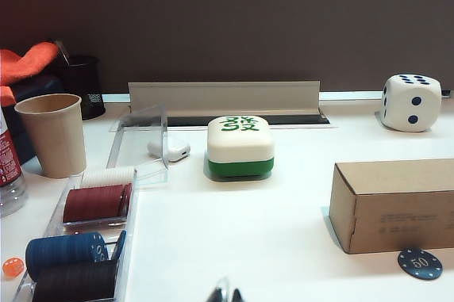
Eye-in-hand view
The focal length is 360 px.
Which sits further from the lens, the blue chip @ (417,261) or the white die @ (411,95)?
The white die

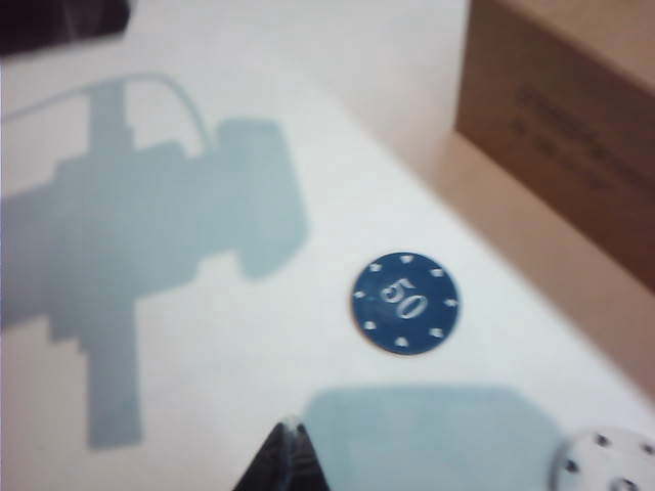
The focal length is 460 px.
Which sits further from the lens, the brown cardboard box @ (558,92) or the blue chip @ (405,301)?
The blue chip

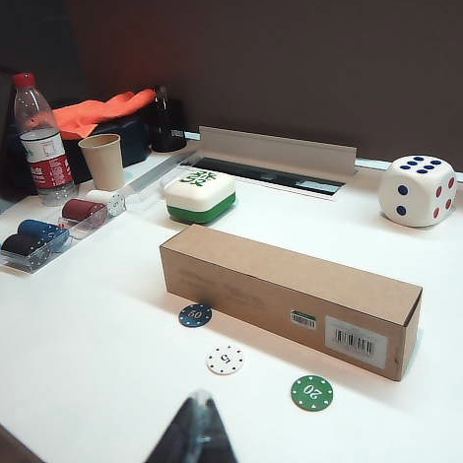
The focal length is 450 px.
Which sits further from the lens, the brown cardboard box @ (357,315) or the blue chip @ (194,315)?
The blue chip

